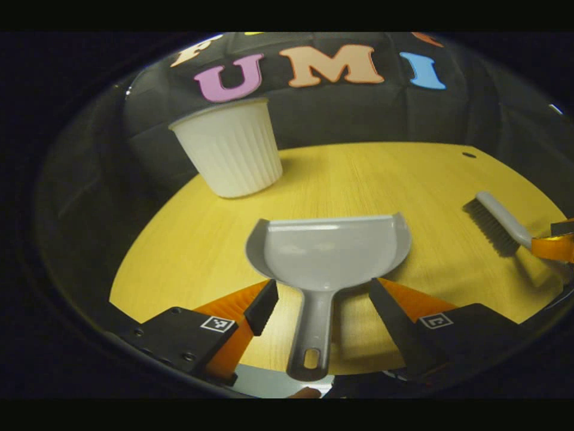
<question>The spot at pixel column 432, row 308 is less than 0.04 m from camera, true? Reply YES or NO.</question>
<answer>NO</answer>
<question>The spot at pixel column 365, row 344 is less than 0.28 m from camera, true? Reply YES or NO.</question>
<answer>YES</answer>
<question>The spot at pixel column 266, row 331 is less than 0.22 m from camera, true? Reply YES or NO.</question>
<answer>YES</answer>
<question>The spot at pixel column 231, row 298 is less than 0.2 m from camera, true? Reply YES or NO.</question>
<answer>YES</answer>
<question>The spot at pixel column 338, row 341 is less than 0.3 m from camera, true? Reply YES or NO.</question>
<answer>YES</answer>
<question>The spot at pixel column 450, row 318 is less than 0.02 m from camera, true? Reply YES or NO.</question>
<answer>NO</answer>
